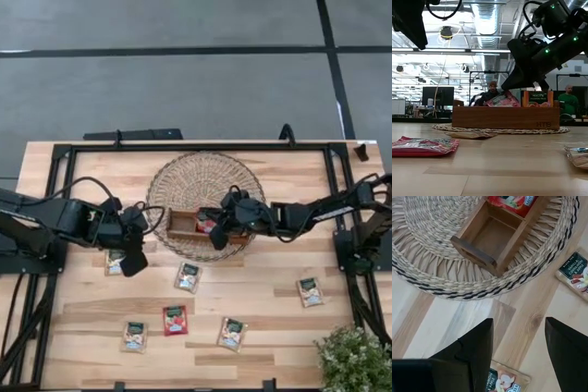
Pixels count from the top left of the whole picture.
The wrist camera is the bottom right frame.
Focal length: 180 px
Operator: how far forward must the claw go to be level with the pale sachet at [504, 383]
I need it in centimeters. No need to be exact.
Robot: 11
